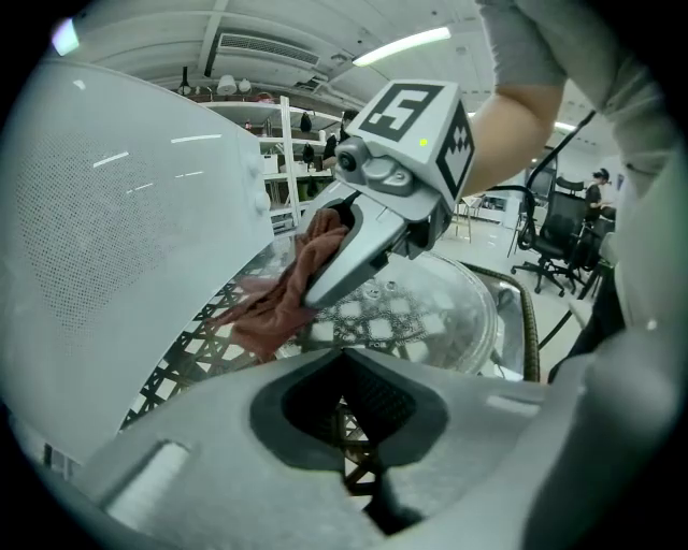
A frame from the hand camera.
**How much farther away does the point at [281, 183] sit than the point at [212, 208]? Roughly is fine. Don't use digits.**
one hundred ninety-four centimetres

**Give the depth of the point at [238, 286] relative to the camera. Roughly is fine. Don't use digits.**
twenty-five centimetres

**Distance from the point at [254, 154] to the point at [372, 249]? Roughly is fine. Don't use digits.**
thirty-three centimetres

